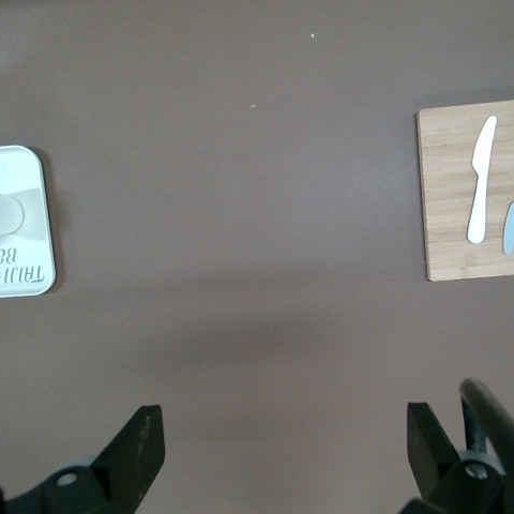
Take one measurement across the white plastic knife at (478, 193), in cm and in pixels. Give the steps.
Actual size ≈ 16.8 cm
Edge pixels: (473, 243), (486, 120)
Apparent size = √((486 − 473)² + (243 − 120)²) = 124 px
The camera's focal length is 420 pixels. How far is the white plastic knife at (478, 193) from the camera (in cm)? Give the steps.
Depth = focal length × actual size ÷ apparent size = 420 × 16.8 ÷ 124 = 56.9 cm
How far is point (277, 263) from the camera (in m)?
0.60
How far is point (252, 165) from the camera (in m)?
0.59
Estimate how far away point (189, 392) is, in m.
0.63
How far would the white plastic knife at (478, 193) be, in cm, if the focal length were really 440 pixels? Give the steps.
Depth = focal length × actual size ÷ apparent size = 440 × 16.8 ÷ 124 = 59.6 cm
